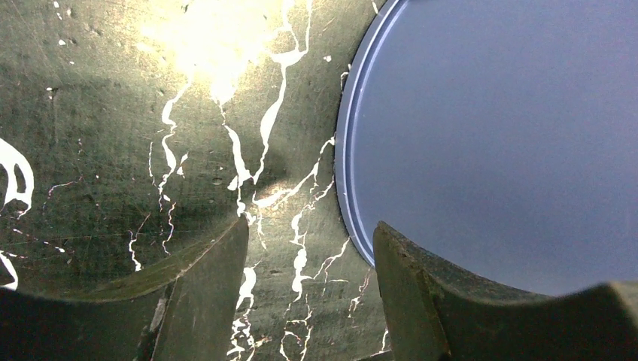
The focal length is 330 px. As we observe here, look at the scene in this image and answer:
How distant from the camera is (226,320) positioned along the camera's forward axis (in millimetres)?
116

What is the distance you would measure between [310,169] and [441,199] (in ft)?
0.23

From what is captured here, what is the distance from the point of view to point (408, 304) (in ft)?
0.30

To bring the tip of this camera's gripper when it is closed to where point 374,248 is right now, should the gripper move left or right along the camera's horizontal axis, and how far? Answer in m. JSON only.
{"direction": "right", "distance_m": 0.029}

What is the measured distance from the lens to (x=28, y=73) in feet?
0.38

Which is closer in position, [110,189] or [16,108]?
[16,108]

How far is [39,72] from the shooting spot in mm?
116

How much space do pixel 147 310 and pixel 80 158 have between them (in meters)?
0.10

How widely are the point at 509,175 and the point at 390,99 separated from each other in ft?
0.22

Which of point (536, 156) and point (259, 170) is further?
point (259, 170)

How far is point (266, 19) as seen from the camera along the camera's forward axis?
6.00 inches

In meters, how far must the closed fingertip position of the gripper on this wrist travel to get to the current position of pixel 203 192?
0.05

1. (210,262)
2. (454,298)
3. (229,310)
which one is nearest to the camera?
(454,298)

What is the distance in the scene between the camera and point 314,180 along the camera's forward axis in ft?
0.62

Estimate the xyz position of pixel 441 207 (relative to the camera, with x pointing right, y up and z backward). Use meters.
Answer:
(0.060, -0.011, -0.153)

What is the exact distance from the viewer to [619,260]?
0.366 ft

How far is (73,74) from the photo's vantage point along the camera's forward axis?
0.397 feet

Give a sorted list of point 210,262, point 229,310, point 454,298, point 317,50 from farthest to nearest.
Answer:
point 317,50, point 229,310, point 210,262, point 454,298

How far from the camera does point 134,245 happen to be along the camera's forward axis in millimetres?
148

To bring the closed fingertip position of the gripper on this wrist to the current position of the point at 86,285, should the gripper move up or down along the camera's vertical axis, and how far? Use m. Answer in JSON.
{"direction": "down", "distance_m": 0.026}

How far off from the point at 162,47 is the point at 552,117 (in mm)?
156

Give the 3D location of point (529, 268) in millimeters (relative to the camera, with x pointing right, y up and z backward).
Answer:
(87, -34, -130)

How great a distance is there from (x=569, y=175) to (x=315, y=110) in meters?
0.12

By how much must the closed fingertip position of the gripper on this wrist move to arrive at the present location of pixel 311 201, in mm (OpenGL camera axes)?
(1, 8, -43)

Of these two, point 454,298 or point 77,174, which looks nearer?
point 454,298

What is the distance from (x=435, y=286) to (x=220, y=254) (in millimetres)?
69

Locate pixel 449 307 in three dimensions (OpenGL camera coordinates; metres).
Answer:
(0.027, -0.025, -0.065)
